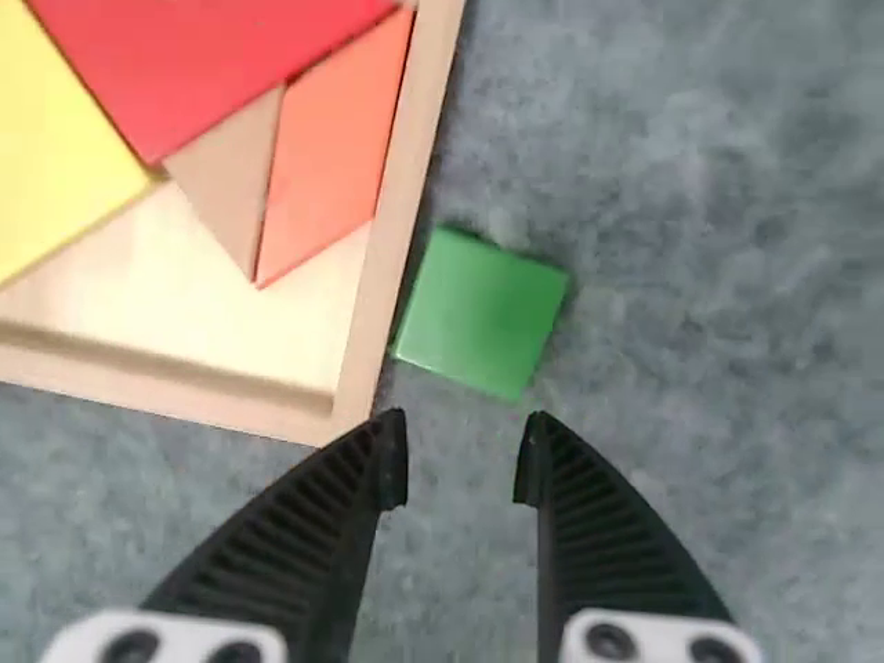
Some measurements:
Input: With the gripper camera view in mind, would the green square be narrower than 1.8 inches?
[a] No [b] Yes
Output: b
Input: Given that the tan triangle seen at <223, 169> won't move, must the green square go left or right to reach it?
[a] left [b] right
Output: a
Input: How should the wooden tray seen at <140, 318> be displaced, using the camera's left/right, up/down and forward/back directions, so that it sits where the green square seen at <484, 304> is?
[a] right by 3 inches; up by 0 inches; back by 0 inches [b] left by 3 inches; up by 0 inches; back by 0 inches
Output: a
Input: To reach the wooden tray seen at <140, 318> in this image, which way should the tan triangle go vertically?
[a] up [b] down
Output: b
